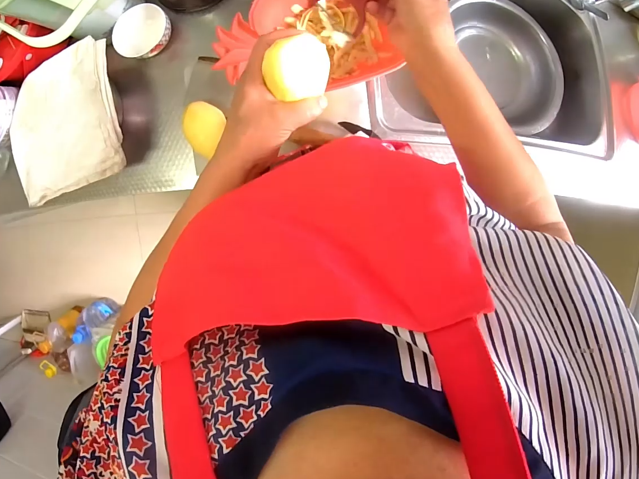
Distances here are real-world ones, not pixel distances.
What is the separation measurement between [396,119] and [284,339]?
1.562 ft

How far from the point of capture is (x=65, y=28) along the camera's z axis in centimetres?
30.7

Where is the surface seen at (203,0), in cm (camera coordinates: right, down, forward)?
(-17.6, -41.4, 45.9)

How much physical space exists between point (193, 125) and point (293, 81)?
28.6 cm

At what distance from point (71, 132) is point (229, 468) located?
1.775 ft

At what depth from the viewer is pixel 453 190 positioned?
205 millimetres

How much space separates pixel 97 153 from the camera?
442 millimetres

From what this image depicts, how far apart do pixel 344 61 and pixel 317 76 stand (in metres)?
0.249

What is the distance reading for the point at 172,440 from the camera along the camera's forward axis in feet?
0.449

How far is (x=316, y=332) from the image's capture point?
0.512ft

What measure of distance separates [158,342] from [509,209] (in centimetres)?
32.4

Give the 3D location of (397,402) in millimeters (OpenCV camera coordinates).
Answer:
(32, 62, 121)

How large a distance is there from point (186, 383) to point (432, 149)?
524 mm

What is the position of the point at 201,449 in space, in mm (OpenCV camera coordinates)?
(-52, 96, 130)

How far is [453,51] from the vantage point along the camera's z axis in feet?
0.888

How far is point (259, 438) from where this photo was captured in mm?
129

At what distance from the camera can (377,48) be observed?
49.1 cm

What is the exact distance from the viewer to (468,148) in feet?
1.022
